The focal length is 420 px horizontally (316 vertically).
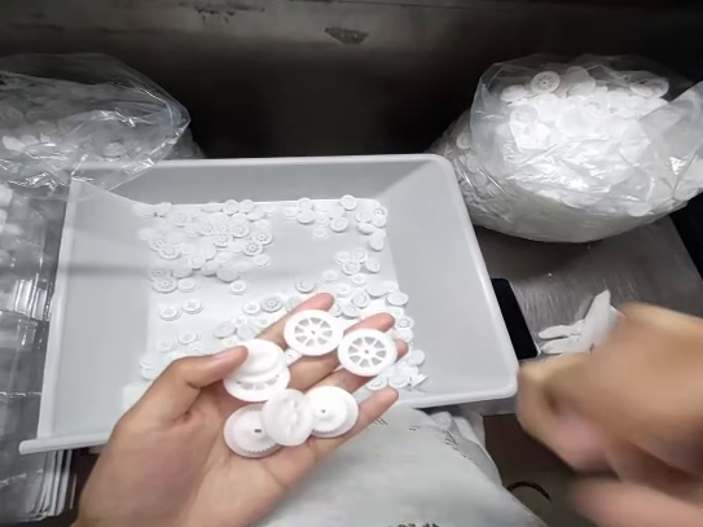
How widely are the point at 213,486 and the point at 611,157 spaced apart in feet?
1.518

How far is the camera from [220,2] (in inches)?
17.11

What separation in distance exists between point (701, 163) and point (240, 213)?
533 mm

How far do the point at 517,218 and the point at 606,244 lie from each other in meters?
0.234

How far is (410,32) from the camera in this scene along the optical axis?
1.693 ft

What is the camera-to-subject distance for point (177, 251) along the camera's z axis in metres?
0.543

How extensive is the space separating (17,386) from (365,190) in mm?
511

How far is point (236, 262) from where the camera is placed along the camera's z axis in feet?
1.805

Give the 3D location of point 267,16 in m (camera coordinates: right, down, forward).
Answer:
(-0.091, -0.355, 0.454)

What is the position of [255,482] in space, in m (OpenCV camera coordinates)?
(-0.040, 0.120, 0.170)

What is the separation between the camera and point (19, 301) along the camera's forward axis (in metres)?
0.402

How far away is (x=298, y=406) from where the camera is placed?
17.5 centimetres

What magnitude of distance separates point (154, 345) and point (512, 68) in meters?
0.584

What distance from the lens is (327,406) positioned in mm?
180

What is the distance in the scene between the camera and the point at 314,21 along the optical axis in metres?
0.466

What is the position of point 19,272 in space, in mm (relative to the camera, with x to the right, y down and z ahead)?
(-332, 12, 412)

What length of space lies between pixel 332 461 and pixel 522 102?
474mm

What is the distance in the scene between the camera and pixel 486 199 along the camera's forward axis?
54.4cm
